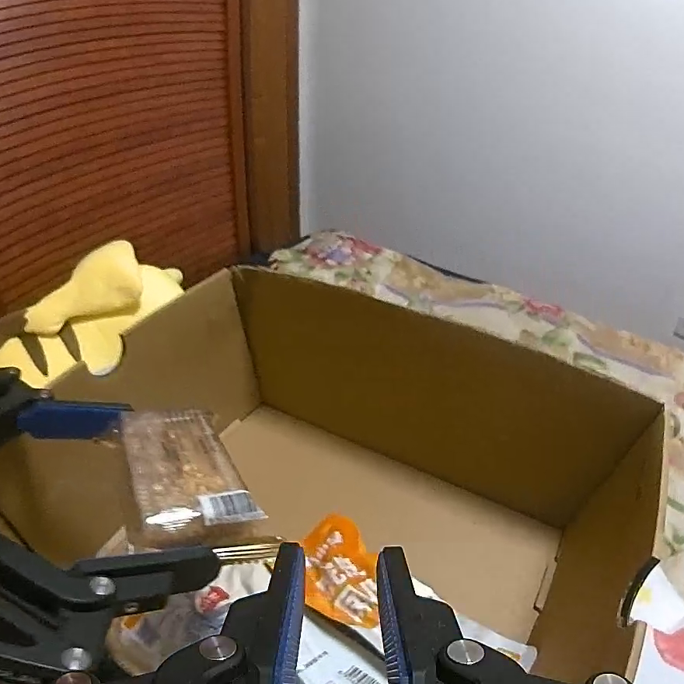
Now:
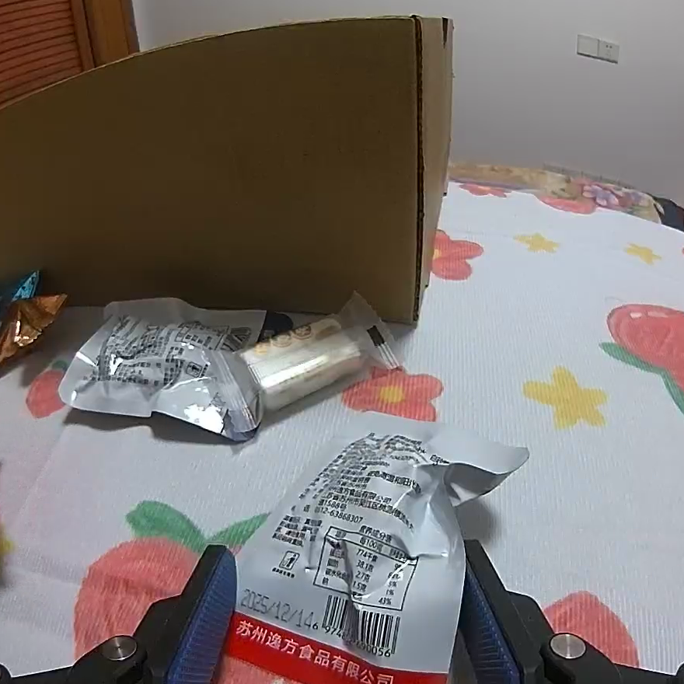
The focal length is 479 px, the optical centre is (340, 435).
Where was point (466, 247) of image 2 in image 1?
out of view
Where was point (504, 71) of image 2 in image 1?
[664, 210]
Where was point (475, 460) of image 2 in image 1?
out of view
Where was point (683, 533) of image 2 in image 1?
out of view
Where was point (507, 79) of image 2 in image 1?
[665, 219]
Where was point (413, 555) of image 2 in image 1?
out of view
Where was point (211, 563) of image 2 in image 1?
on the gripper
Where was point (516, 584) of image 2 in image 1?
out of view
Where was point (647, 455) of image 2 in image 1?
out of view
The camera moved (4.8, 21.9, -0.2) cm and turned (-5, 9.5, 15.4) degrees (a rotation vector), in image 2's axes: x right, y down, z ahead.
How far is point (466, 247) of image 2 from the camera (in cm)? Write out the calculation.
Match in image 1: out of view, so can't triangulate
Depth by eye ≈ 23.6 cm
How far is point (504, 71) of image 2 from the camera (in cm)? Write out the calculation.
Match in image 1: (664, 210)
Lens distortion: too large to triangulate
Depth by eye ≈ 138.4 cm
